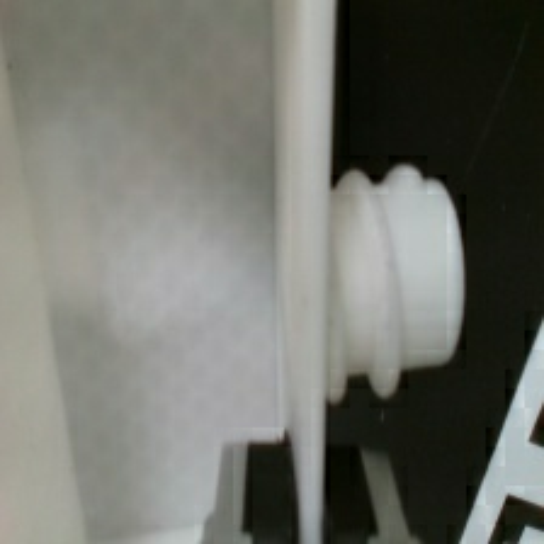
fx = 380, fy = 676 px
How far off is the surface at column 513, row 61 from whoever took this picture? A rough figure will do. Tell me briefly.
The surface at column 513, row 61 sits about 4 inches away.
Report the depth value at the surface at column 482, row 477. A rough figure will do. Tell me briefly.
That's 5 inches.
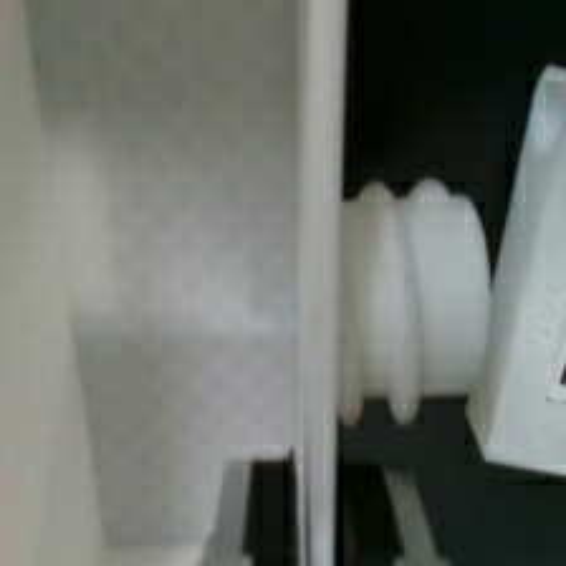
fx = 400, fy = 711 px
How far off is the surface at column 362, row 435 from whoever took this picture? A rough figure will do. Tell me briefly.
The surface at column 362, row 435 sits about 5 inches away.
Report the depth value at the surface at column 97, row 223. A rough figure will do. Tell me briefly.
That's 4 inches.
